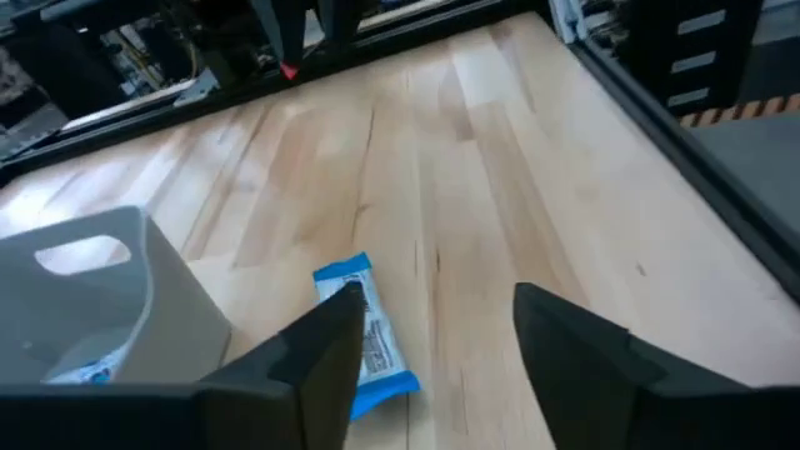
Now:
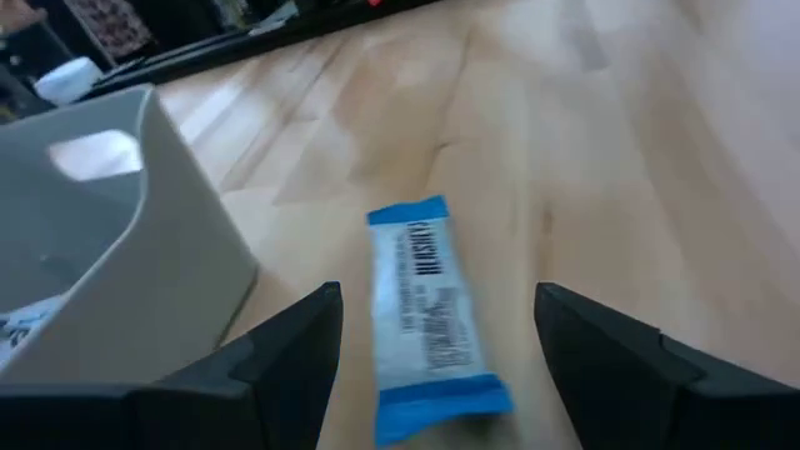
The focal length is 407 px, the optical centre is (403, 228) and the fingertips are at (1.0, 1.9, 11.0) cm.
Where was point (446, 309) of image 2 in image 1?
[376, 334]
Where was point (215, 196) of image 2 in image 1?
[190, 273]
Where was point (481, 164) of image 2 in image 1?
[391, 222]
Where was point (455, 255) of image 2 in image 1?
[378, 296]
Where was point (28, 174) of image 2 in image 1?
[22, 278]
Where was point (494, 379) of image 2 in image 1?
[408, 374]
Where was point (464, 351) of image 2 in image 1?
[389, 360]
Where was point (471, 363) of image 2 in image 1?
[395, 366]
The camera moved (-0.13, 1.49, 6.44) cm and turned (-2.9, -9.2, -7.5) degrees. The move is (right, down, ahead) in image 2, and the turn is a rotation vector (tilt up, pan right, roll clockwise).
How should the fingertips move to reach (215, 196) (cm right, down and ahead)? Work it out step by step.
In image 1: (190, 273)
Lens distortion: small
Corrected for the turn = (190, 273) rotated by (2.9, 9.2, 7.5) degrees = (265, 228)
Disparity in x = 265 - 215 = 50 px
Pixels from centre = 265 - 403 = -138 px
Depth = (focal length * move right - pixels from centre * move ahead) / disparity = (407 * (-0.13) - (-138) * 6.44) / 50 = (-52.91 - (-888.72)) / 50 = 835.81 / 50 = 16.7 cm
Right of the camera = (x - centre x) * depth / focal length = (215 - 403) * 16.7 / 407 = -7.7 cm
Down from the camera = (y - centre y) * depth / focal length = (196 - 228) * 16.7 / 407 = -1.3 cm
From the fingertips = (right, down, depth) - fingertips = (-7.7, -1.3, 16.7) - (1.0, 1.9, 11.0) = (-8.7, -3.2, 5.7) cm
Would closing now pinch that exact spot? no
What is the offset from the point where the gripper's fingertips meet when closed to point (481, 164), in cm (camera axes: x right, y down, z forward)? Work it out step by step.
In image 1: (391, 222)
Lens distortion: small
Corrected for the turn = (391, 222) rotated by (2.9, 9.2, 7.5) degrees = (459, 204)
Disparity in y = 204 - 164 = 40 px
Pixels from centre = 204 - 228 = -24 px
Depth = (focal length * move down - pixels from centre * move ahead) / disparity = (407 * 1.49 - (-24) * 6.44) / 40 = (606.43 - (-154.56)) / 40 = 760.99 / 40 = 19.0 cm
Right of the camera = (x - centre x) * depth / focal length = (481 - 403) * 19.0 / 407 = 3.6 cm
Down from the camera = (y - centre y) * depth / focal length = (164 - 228) * 19.0 / 407 = -3.0 cm
From the fingertips = (right, down, depth) - fingertips = (3.6, -3.0, 19.0) - (1.0, 1.9, 11.0) = (2.6, -4.9, 8.0) cm
Would closing now pinch that exact spot? no
